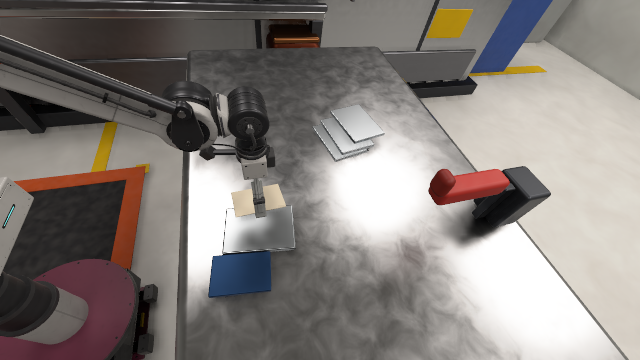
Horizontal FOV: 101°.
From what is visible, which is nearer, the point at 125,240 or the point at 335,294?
the point at 335,294

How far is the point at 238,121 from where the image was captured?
45.9 centimetres

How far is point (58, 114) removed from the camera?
6.064 feet

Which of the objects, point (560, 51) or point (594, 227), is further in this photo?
point (560, 51)

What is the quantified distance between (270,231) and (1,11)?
1867 millimetres

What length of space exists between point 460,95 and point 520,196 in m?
2.53

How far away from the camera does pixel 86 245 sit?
1414 millimetres

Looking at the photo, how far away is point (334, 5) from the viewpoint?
185.2 cm

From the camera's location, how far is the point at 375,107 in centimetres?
104.9

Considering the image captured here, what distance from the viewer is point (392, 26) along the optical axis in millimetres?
2084

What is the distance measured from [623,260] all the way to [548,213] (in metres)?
0.48

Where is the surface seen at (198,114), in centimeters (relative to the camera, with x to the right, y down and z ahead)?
(-19.5, -10.5, 42.8)

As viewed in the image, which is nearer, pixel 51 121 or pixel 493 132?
pixel 51 121

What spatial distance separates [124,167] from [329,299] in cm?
179.8

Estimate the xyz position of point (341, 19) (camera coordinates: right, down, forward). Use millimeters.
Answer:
(156, -1167, 1939)

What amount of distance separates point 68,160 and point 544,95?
4.43 meters

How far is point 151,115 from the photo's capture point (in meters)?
0.40

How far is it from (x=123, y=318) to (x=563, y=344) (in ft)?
4.49

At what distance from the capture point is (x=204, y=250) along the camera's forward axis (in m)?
0.62

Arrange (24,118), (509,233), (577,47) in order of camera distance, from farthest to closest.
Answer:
1. (577,47)
2. (24,118)
3. (509,233)

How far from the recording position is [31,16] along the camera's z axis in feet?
4.48

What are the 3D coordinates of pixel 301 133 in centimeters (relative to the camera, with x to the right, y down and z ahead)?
(-6.3, -15.8, 90.8)

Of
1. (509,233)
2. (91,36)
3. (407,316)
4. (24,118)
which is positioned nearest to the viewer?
(407,316)
